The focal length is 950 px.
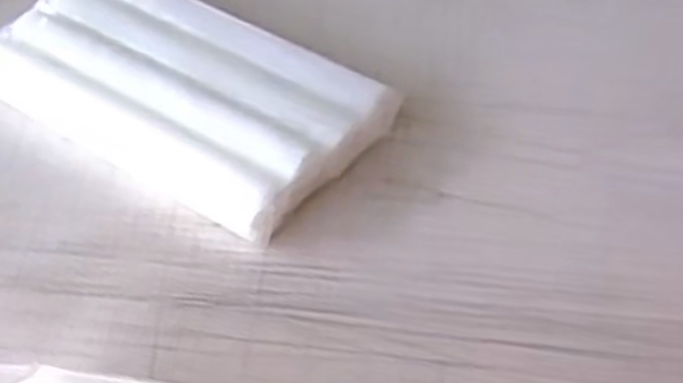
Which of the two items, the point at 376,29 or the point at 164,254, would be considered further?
the point at 376,29

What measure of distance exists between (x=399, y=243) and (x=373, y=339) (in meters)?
0.05

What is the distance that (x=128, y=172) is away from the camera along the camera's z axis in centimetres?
45.3

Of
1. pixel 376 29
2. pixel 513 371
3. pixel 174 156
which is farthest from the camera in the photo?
pixel 376 29

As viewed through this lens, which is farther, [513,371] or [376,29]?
[376,29]

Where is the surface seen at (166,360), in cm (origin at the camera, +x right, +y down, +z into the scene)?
(-7.2, 7.0, 38.5)

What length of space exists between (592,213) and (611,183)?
0.02m

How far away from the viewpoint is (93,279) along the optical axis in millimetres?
413

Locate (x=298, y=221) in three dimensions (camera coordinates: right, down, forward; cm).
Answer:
(-2.0, 1.4, 44.0)

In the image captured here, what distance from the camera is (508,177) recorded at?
1.537 feet

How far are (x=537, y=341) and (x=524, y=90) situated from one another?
16.4 centimetres

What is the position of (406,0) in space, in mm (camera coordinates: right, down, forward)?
(35, -110, 584)

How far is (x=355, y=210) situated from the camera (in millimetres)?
448

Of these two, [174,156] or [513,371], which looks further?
[174,156]

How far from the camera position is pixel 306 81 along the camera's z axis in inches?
18.75

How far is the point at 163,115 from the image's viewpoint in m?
0.47

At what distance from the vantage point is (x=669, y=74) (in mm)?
528

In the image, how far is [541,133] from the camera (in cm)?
49.5

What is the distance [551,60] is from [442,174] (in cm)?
11.0

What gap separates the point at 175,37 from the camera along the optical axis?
505mm

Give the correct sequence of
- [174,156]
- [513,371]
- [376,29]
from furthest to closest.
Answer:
1. [376,29]
2. [174,156]
3. [513,371]

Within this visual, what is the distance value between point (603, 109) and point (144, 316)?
10.07 inches

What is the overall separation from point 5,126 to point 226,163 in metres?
0.12
